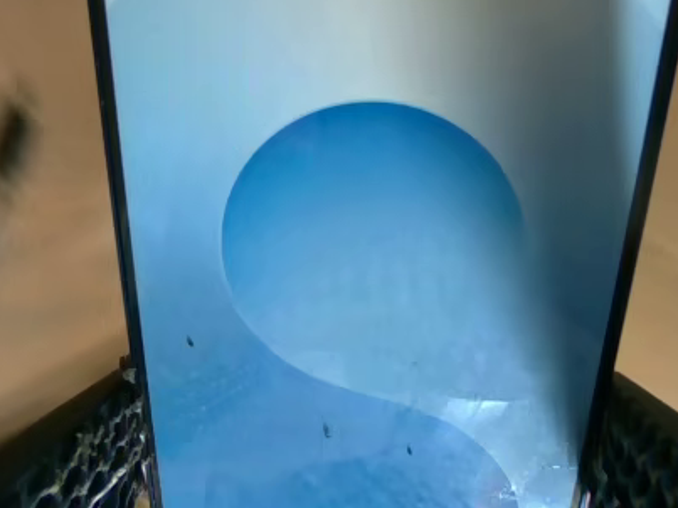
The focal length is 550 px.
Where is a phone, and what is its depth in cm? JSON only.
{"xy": [387, 66], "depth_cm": 7.3}
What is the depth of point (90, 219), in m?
0.280
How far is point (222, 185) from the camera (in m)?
0.078
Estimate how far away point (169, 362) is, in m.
0.087
